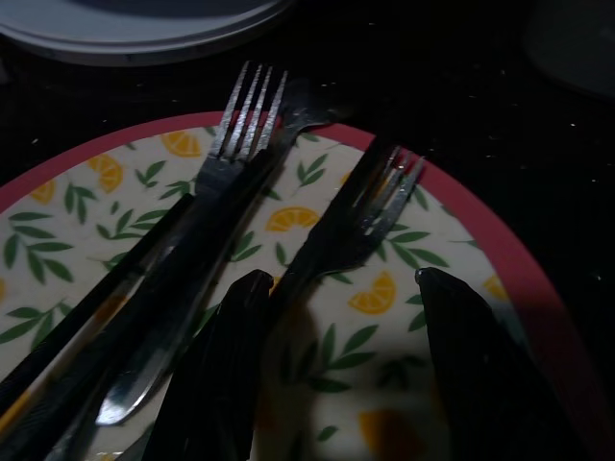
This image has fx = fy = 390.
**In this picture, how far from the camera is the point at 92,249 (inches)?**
5.6 inches

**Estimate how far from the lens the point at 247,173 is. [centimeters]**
15.4 centimeters

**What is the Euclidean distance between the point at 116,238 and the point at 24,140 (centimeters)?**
9.5 centimeters

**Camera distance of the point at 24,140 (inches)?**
7.5 inches

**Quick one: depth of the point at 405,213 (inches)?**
5.8 inches

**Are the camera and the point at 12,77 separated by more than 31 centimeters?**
No

